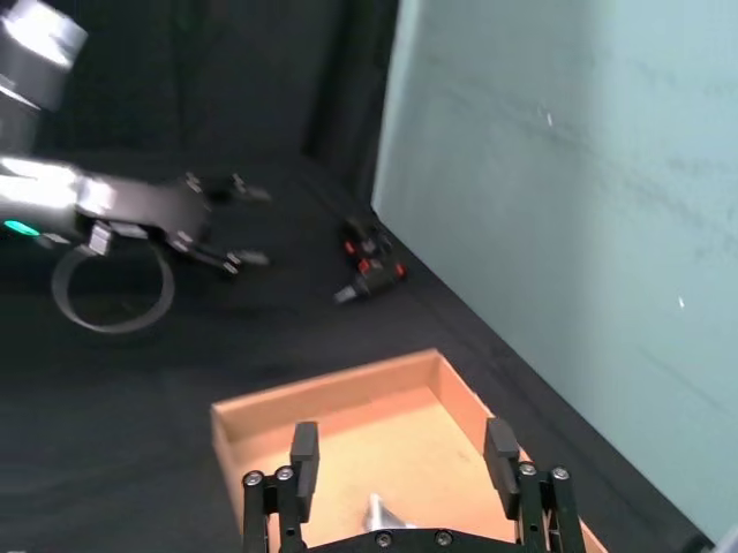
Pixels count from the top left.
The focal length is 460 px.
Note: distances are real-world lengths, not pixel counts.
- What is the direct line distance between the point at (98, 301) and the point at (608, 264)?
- 678 millimetres
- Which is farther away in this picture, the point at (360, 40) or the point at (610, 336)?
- the point at (360, 40)
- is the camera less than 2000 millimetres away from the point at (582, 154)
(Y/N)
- Y
